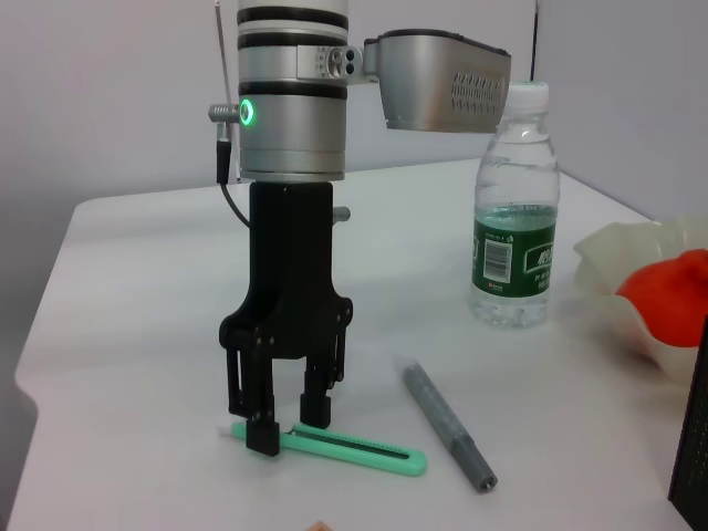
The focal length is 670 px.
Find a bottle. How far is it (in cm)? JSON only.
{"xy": [513, 220], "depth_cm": 48.1}
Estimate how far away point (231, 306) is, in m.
0.563
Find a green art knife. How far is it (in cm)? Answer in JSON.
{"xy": [357, 450], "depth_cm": 38.4}
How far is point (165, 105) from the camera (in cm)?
82.0
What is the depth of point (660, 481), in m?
0.367
